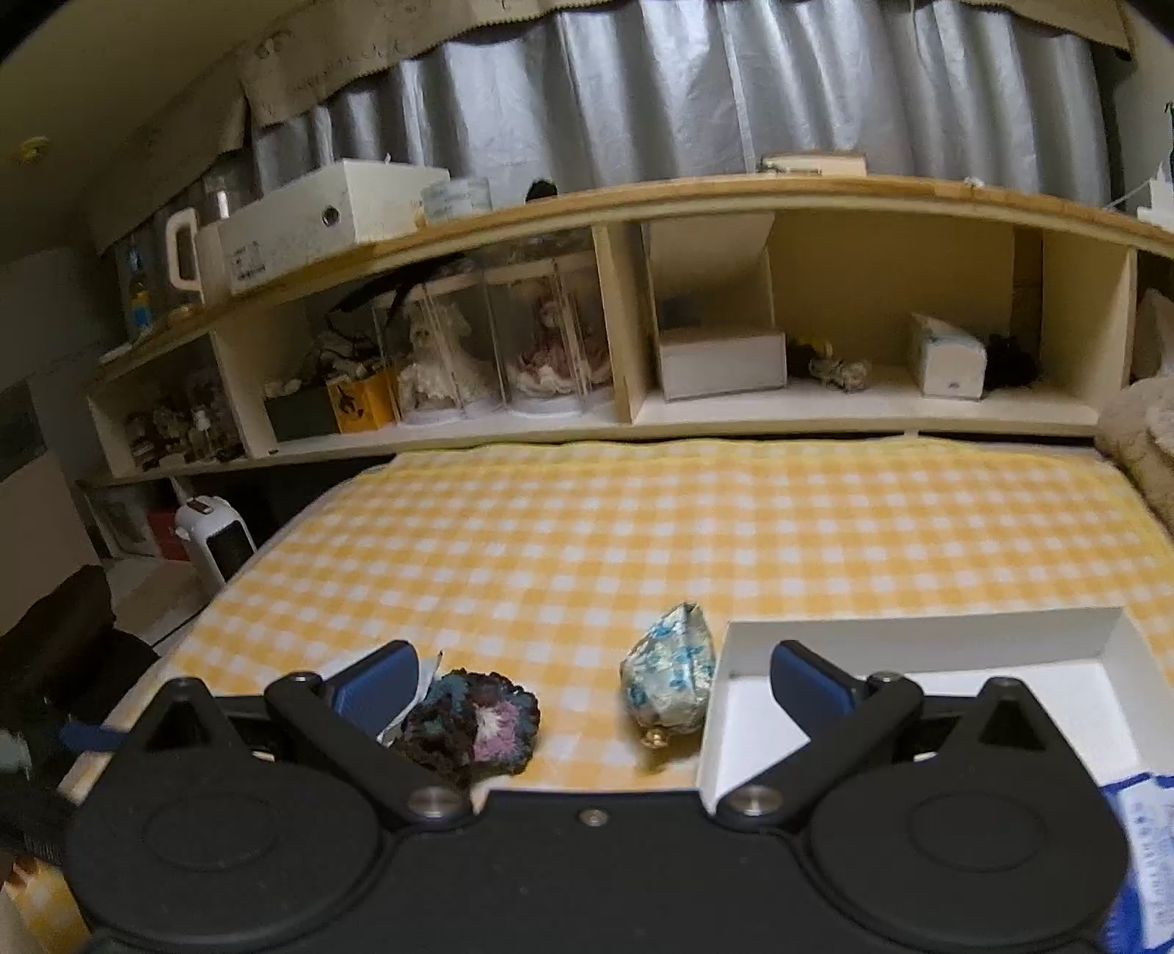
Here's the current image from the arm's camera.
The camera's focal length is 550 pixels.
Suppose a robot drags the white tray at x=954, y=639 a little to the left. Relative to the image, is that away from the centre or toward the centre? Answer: toward the centre
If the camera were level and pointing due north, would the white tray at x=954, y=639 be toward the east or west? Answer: east
